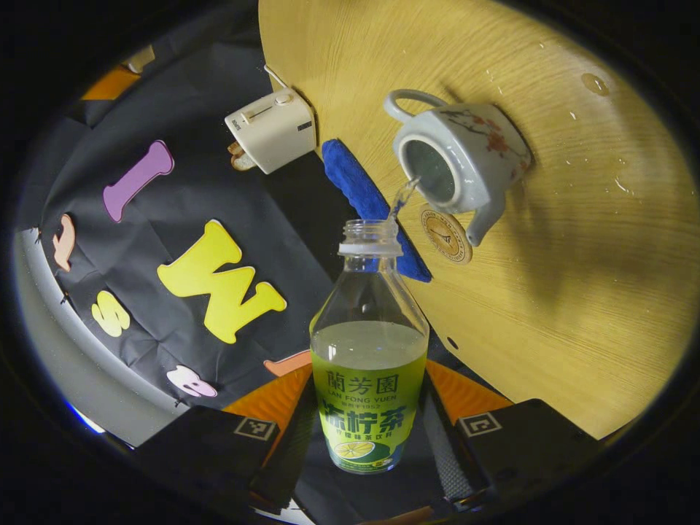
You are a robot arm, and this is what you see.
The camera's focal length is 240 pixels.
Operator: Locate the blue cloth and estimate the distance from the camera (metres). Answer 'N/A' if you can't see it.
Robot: (364, 197), 0.411 m
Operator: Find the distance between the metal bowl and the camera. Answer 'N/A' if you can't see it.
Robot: N/A
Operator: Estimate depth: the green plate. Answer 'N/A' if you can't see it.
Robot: N/A
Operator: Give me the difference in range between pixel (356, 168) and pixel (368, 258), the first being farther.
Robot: 0.274 m
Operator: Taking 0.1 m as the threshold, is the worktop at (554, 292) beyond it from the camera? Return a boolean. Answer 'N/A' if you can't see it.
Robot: true
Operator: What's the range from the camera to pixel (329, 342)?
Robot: 0.094 m
